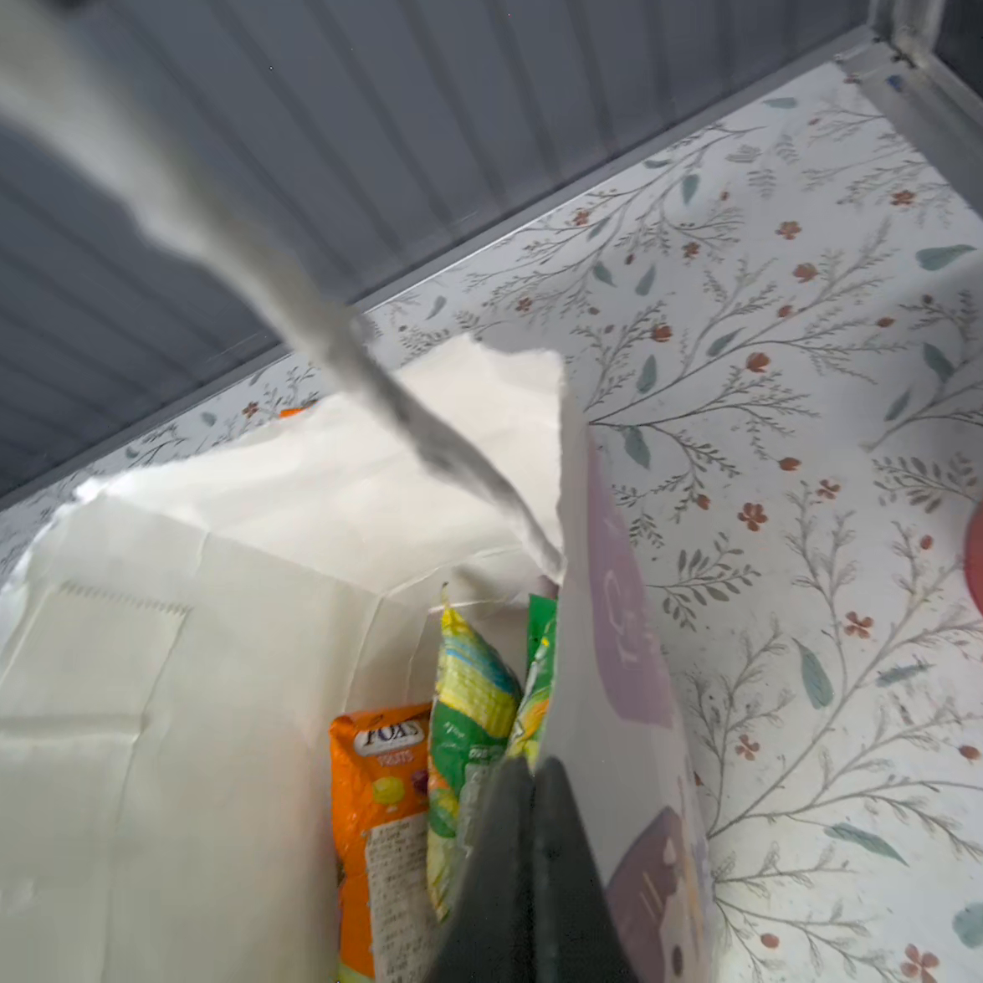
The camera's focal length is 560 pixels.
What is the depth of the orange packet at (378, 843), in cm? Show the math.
Physical size ≈ 3.6 cm
Edges: (336, 845), (425, 842)
Apparent size = √((425 − 336)² + (845 − 842)²) = 89 px
Distance from the camera = focal length × physical size / apparent size = 560 × 3.6 / 89 = 22.7 cm
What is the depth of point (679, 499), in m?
0.373
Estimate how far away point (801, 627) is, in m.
0.318
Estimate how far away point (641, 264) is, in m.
0.458
